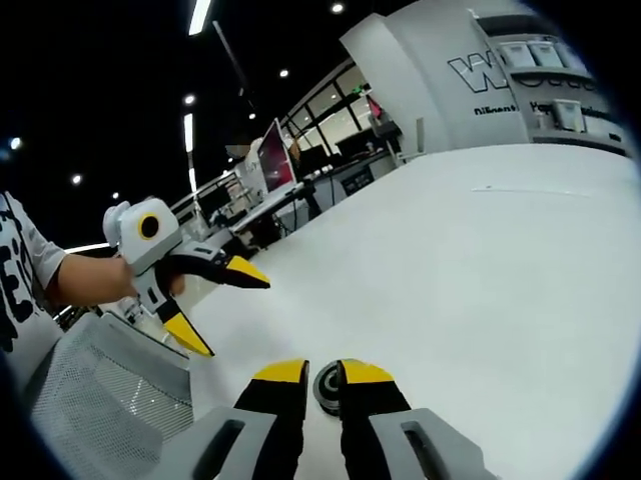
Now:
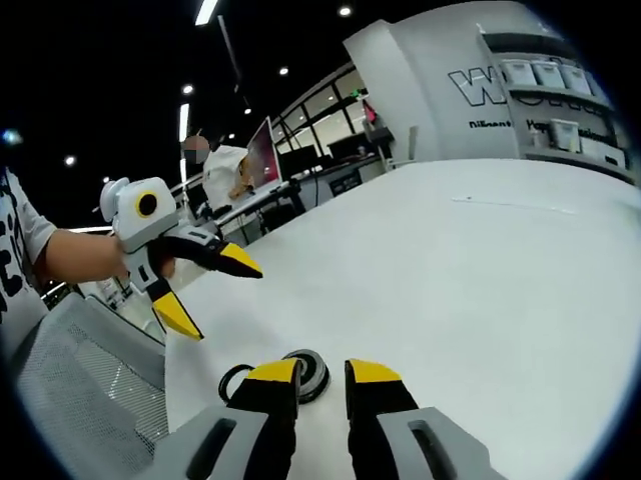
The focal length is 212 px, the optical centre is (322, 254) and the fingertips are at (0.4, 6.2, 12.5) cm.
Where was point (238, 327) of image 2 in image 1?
[251, 340]
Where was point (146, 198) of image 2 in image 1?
[148, 220]
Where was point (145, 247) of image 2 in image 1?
[152, 268]
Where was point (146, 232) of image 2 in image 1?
[152, 253]
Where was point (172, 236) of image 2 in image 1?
[178, 254]
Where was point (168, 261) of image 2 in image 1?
[177, 278]
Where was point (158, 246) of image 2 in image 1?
[165, 265]
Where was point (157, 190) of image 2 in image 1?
[158, 211]
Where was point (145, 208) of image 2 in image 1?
[148, 230]
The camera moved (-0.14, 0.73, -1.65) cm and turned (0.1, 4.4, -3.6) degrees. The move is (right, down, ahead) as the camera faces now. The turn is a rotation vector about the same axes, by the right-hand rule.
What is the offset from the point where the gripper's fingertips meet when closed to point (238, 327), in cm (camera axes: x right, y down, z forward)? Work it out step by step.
Match in image 1: (251, 340)
Lens distortion: too large to triangulate
Estimated depth ~ 24.5 cm
Right of the camera ~ -10.7 cm
Down from the camera ~ 9.4 cm
Offset = (right, down, depth) - fingertips = (-10.7, 9.4, 24.5) - (0.4, 6.2, 12.5) = (-11.1, 3.2, 12.0) cm
Would closing now pinch that exact spot? no
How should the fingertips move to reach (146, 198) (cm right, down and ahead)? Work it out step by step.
Match in image 1: (148, 220)
Lens distortion: too large to triangulate
Estimated depth ~ 15.9 cm
Right of the camera ~ -18.4 cm
Down from the camera ~ -5.8 cm
Offset = (right, down, depth) - fingertips = (-18.4, -5.8, 15.9) - (0.4, 6.2, 12.5) = (-18.8, -12.0, 3.4) cm
Would closing now pinch that exact spot? no
